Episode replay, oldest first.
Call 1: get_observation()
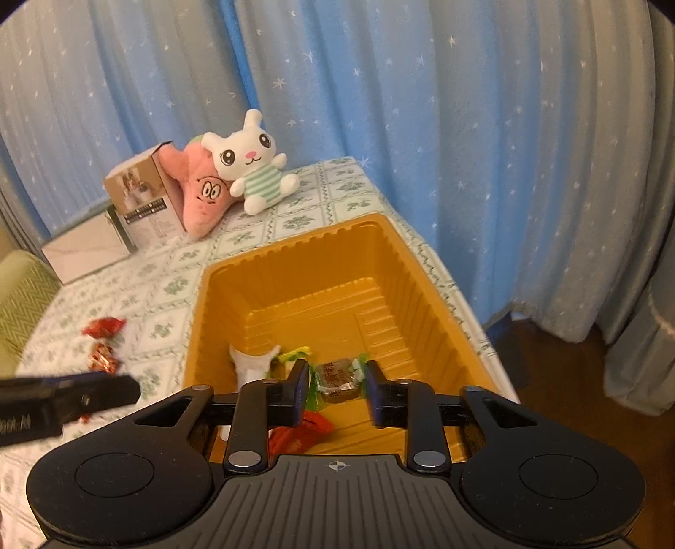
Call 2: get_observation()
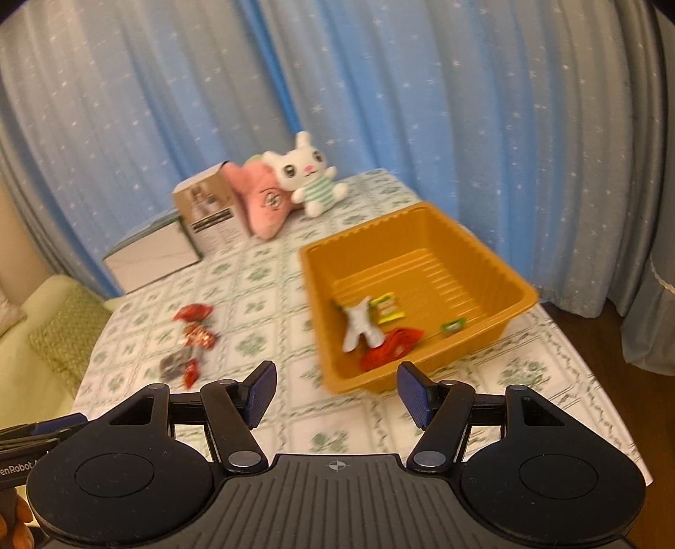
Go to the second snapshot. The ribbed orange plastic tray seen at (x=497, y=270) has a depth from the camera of 0.309 m.
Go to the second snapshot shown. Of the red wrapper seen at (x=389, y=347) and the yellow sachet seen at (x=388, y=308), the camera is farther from the yellow sachet.
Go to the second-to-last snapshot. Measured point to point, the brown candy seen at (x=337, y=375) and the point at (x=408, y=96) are 0.732 m apart.
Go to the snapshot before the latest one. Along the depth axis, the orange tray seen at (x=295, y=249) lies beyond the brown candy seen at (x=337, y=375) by 0.211 m.
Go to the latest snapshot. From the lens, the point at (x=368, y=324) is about 0.359 m away.
